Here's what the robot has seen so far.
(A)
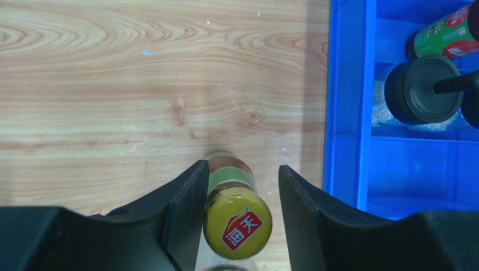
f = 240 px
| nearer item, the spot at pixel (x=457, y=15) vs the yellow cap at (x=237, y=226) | The yellow cap at (x=237, y=226) |
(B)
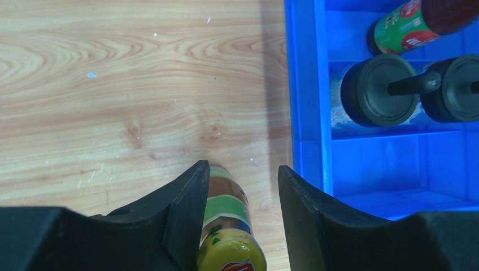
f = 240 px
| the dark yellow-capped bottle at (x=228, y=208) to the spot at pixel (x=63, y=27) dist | 274 millimetres |
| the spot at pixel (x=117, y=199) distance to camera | 274 millimetres |
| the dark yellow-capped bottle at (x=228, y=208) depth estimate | 141 millimetres |
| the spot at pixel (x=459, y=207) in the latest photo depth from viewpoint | 262 millimetres |
